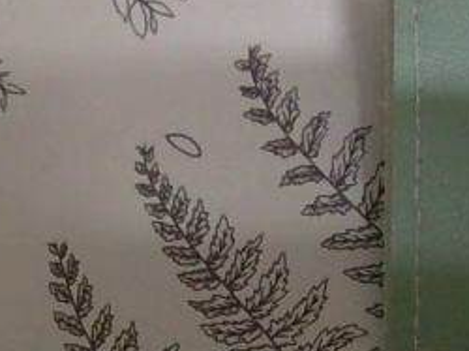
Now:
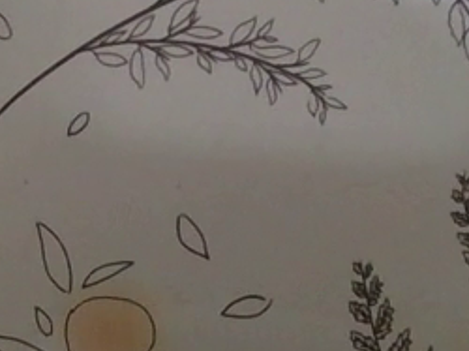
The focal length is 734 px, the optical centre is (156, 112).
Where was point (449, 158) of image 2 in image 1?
[128, 132]
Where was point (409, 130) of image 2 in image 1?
[87, 108]
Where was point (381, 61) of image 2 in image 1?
[54, 43]
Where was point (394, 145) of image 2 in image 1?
[75, 124]
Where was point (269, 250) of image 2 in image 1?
out of view
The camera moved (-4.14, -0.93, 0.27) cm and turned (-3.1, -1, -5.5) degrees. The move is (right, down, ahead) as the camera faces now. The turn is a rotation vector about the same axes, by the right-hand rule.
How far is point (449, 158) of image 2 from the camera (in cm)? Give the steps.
In image 1: (128, 132)
Lens distortion: small
With the camera's turn undone = (128, 132) rotated by (3.1, 1, 5.5) degrees = (141, 90)
Shift in x = 141 - 449 = -308 px
Pixels from centre = 141 - 156 = -15 px
Depth = (focal length × move right - pixels from centre × move ahead) / shift = (734 × (-4.14) - (-15) × 0.27) / (-308) = (-3038.76 - (-4.05)) / (-308) = -3034.71 / (-308) = 9.9 cm
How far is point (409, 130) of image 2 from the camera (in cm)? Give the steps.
In image 1: (87, 108)
Lens distortion: small
With the camera's turn undone = (87, 108) rotated by (3.1, 1, 5.5) degrees = (102, 62)
Shift in x = 102 - 409 = -307 px
Pixels from centre = 102 - 156 = -54 px
Depth = (focal length × move right - pixels from centre × move ahead) / shift = (734 × (-4.14) - (-54) × 0.27) / (-307) = (-3038.76 - (-14.58)) / (-307) = -3024.18 / (-307) = 9.9 cm
